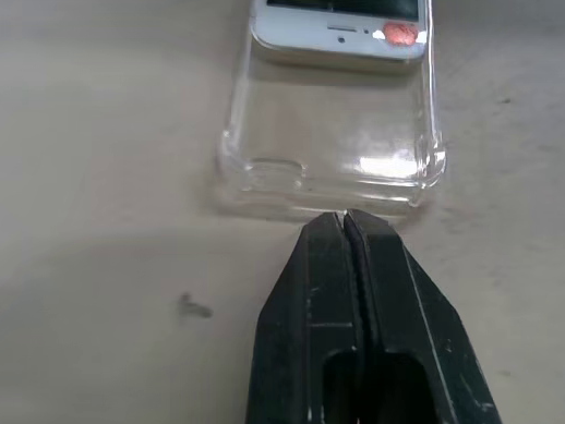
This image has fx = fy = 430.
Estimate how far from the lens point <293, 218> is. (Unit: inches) 4.5in
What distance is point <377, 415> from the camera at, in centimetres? 6.2cm
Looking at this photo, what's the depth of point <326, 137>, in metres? 0.123m
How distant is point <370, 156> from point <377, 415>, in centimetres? 7.5cm
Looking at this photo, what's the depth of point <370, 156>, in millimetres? 121mm
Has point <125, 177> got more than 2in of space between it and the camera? yes
